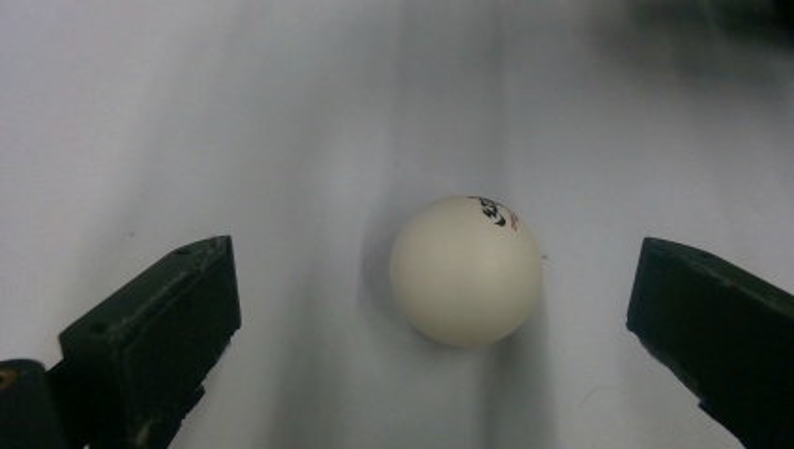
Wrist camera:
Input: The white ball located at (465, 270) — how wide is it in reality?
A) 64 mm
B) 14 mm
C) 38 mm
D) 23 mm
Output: C)
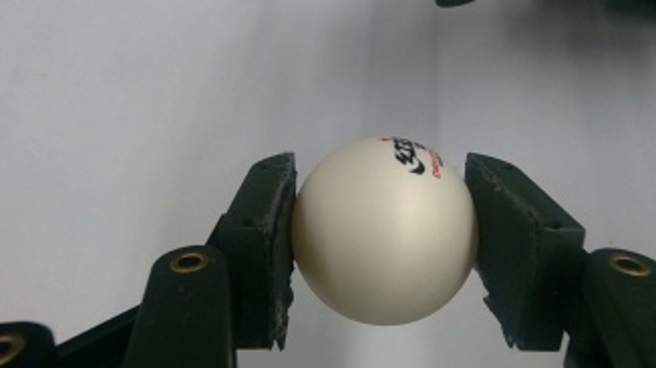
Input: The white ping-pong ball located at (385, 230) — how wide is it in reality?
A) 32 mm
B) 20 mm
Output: A)
